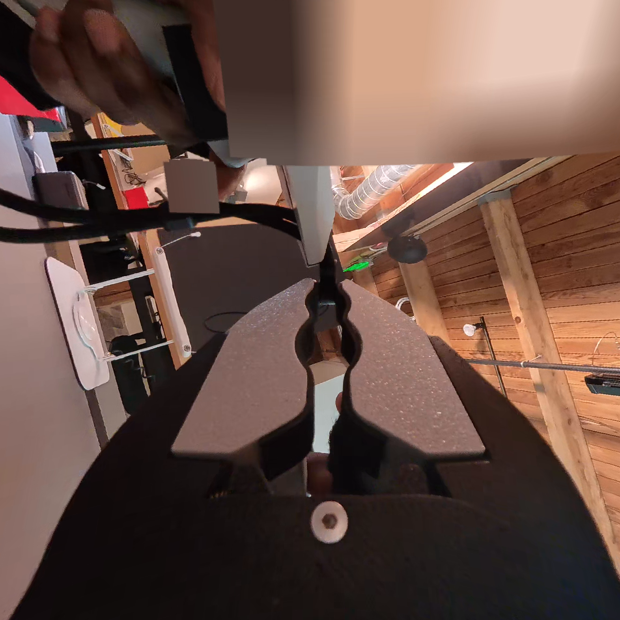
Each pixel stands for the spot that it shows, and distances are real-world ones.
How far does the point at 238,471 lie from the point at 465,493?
1.65 inches

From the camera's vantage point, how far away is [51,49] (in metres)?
0.12

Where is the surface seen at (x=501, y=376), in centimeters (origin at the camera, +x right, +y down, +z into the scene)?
(196.5, 66.9, 312.0)

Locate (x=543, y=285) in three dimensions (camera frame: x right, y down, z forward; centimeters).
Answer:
(191.8, -20.9, 246.5)

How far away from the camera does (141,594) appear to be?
0.147 ft

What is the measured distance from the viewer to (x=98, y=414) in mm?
572

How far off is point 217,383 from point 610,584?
0.260 ft

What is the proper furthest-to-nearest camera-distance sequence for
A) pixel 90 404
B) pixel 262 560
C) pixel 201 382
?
1. pixel 90 404
2. pixel 201 382
3. pixel 262 560

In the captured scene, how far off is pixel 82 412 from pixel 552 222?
2928 millimetres

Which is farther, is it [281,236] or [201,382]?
[281,236]

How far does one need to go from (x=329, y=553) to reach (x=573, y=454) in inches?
133.13

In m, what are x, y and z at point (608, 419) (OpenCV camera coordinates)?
(2.286, 0.830, 2.294)

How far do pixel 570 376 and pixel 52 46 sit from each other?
330.5 cm

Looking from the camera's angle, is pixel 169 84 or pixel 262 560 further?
pixel 169 84

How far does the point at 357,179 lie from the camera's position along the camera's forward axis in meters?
4.20

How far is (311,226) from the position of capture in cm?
11.7

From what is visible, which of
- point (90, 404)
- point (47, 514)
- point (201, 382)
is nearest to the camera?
point (201, 382)

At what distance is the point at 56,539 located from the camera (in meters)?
0.06

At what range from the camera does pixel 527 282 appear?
2468 millimetres

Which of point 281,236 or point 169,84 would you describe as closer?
point 169,84

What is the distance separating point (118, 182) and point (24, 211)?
2004 mm

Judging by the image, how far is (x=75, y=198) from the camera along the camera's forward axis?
59.2 centimetres

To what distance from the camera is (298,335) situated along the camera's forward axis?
9.6 cm
